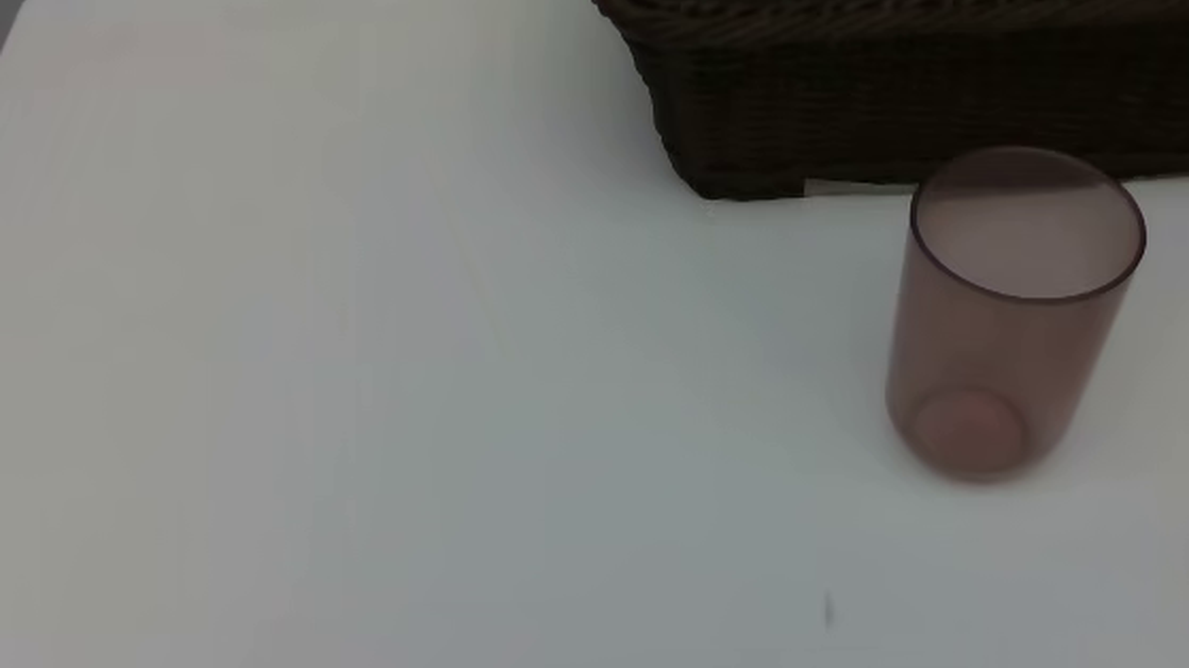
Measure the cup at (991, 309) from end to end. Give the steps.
Real span ≈ 11.0 cm
Edges: (924, 462), (1059, 155)
Apparent span = sqrt((1059 - 924)^2 + (462 - 155)^2) = 335 px
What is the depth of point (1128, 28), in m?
0.457
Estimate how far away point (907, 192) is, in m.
0.548
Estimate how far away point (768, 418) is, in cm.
47.2
